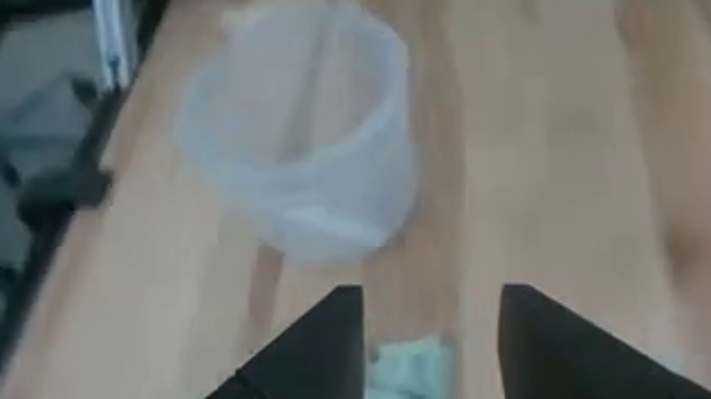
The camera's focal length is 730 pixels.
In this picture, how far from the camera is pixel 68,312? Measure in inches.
15.2 in
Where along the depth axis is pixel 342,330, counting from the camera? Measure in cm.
8.8 cm
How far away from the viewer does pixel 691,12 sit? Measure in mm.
399 mm
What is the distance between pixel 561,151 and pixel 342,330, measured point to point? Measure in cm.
29.5 cm
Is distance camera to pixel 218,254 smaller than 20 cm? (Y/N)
N
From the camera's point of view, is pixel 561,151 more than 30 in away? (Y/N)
N
